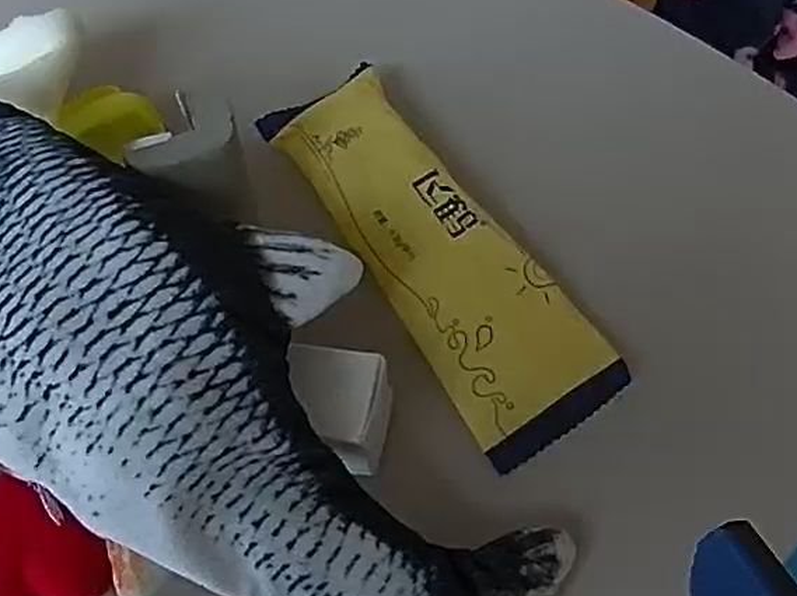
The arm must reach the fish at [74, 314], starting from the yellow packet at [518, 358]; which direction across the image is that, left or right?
Left.
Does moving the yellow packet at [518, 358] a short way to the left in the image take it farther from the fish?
No.
